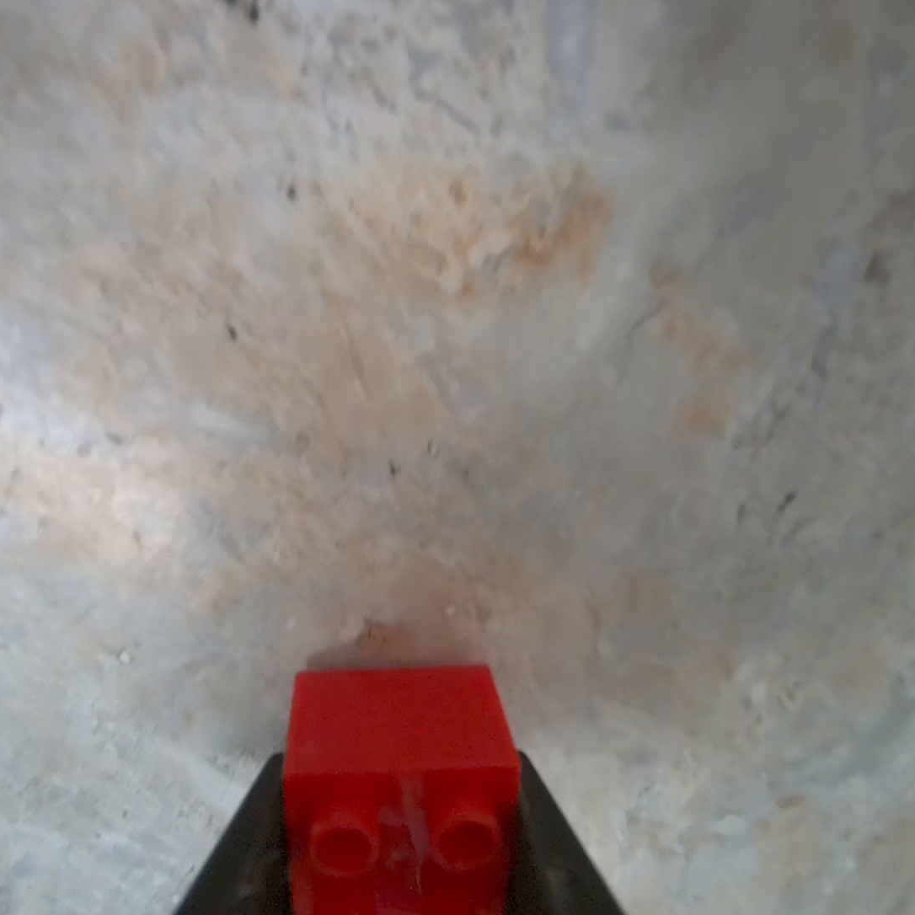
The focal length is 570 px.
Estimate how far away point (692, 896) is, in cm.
12.4
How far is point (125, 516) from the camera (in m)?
0.086
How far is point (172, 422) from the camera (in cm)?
8.3
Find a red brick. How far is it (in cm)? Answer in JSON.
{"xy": [398, 784], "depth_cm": 7.6}
